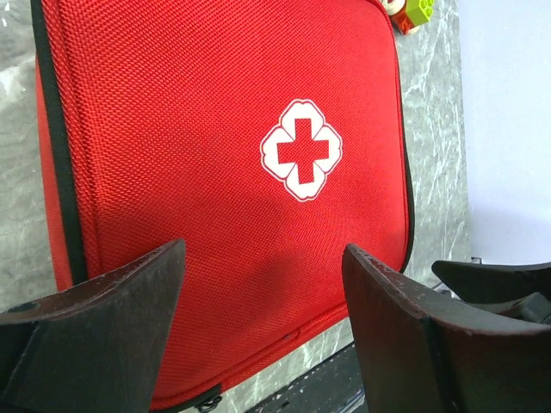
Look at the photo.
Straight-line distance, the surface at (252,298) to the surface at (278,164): 7.2 cm.
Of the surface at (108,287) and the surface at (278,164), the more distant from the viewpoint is the surface at (278,164).
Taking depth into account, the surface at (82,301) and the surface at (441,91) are 64.0 cm apart.
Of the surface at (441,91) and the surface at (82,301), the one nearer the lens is the surface at (82,301).
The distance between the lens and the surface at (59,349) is 6.6 cm.
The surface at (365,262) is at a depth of 11.6 cm.
